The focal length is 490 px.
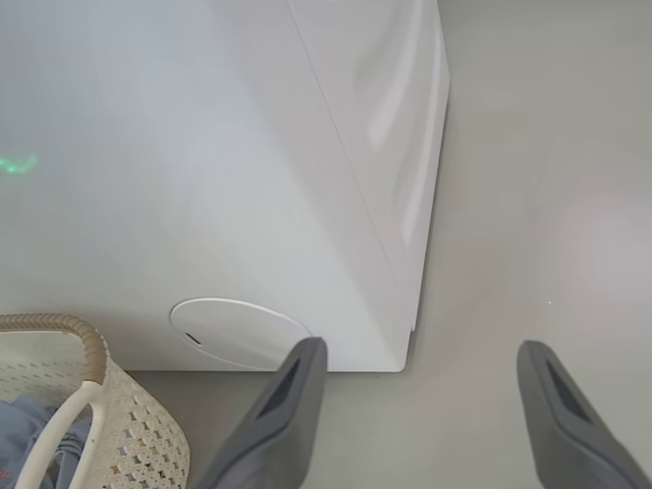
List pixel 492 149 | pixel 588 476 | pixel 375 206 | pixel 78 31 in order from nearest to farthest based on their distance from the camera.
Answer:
pixel 588 476 < pixel 78 31 < pixel 375 206 < pixel 492 149

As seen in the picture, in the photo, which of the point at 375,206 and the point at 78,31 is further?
the point at 375,206

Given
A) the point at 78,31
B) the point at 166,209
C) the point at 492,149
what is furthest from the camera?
the point at 492,149

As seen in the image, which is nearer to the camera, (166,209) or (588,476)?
(588,476)

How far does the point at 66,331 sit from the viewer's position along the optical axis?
361 mm

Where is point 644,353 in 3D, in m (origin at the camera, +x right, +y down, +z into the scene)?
(0.228, 0.078, 0.319)

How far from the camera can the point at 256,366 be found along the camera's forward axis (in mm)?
390

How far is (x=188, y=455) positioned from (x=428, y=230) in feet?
0.910

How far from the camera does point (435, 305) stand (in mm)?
414

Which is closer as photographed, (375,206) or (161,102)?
(161,102)

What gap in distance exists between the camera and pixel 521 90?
576 millimetres

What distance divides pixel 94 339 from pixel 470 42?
2.002 feet

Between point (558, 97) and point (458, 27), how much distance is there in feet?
0.834

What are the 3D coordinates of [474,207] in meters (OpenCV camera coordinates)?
(0.147, -0.037, 0.475)

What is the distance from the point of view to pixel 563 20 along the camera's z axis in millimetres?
651

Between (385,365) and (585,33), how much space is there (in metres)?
0.542

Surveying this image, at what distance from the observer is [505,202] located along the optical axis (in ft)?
1.527

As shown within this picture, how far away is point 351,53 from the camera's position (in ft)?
0.927

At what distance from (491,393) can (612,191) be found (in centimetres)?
23.0

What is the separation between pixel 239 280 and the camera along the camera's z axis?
11.71 inches

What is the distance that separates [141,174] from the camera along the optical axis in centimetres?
24.4

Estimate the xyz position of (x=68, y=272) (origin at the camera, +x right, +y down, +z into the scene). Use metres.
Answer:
(-0.161, 0.018, 0.335)

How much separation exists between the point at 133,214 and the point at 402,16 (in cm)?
26.3
